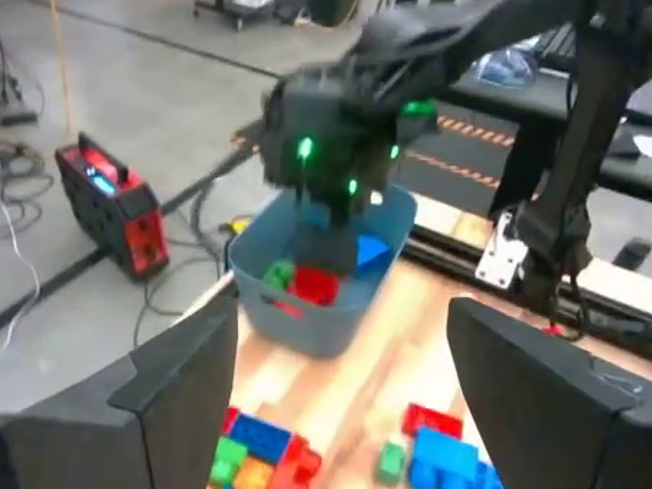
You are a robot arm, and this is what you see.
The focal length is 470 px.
(1) Which is horizontally closer to the image's right edge, the small green studded plastic brick at 393,466 or the blue block at 264,437?
Solution: the small green studded plastic brick
(2) Working leftmost-first in the camera view, which should be grasped before the other, the blue block at 264,437 or the small green studded plastic brick at 393,466?
Solution: the blue block
